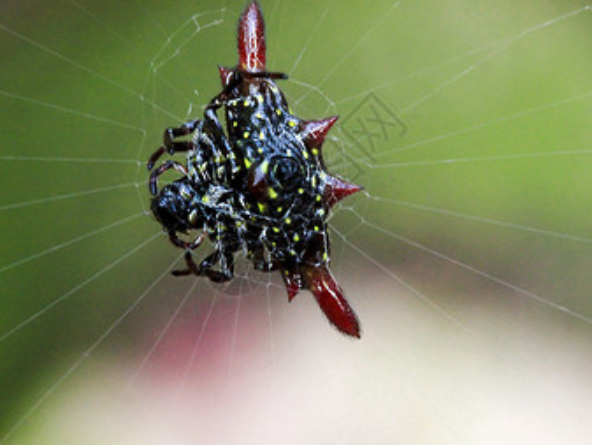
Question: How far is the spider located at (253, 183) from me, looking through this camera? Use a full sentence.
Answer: From the lens, the spider located at (253, 183) is about 0.030 metres away.

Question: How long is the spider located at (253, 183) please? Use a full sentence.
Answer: Measured end to end, the spider located at (253, 183) is approximately 0.012 metres.

